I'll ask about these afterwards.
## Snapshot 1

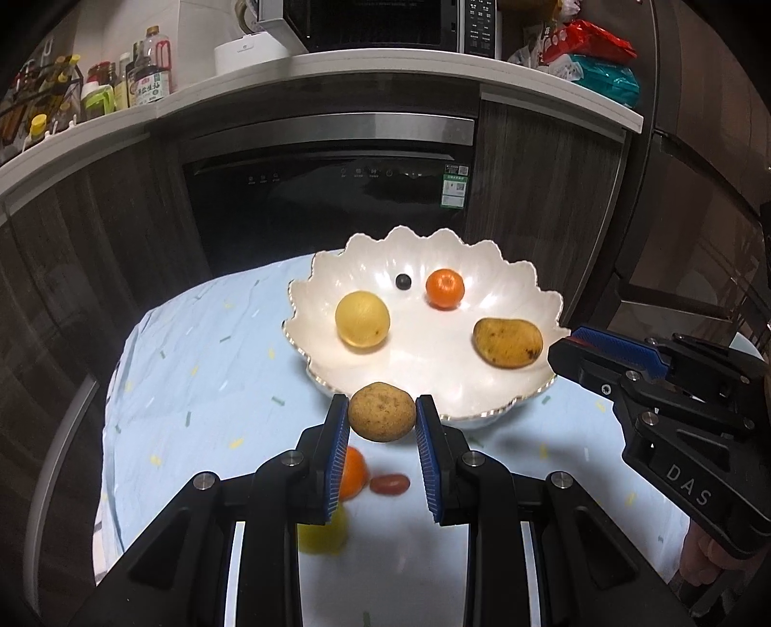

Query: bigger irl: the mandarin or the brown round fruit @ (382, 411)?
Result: The mandarin
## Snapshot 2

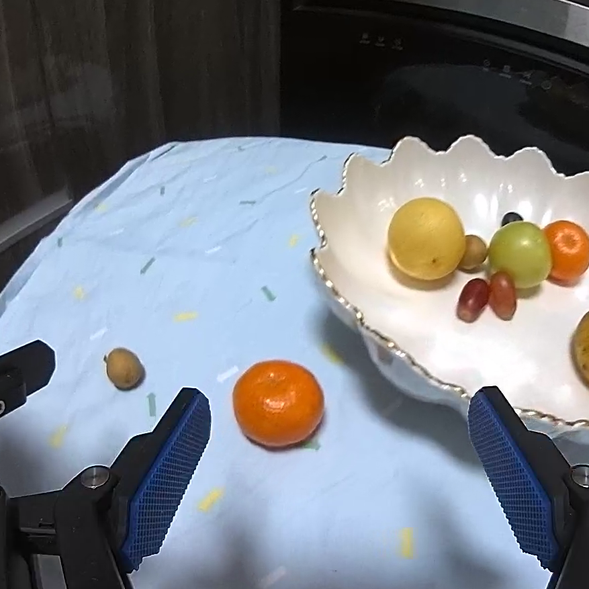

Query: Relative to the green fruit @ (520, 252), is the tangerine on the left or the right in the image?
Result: Left
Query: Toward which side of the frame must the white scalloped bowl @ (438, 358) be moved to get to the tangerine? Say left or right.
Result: Left
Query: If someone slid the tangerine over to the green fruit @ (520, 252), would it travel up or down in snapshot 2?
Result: Up
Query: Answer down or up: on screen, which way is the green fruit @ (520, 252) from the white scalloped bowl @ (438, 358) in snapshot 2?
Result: Up
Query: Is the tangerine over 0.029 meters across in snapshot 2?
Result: Yes
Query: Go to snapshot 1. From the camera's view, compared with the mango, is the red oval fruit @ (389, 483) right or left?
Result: Left
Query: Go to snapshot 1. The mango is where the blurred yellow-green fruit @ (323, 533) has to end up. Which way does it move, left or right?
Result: Right
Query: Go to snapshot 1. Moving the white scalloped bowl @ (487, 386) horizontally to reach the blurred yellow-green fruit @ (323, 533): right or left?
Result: Left
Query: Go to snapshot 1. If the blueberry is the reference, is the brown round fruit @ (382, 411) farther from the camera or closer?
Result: Closer
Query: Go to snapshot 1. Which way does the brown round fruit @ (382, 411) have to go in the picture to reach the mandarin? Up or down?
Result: Up
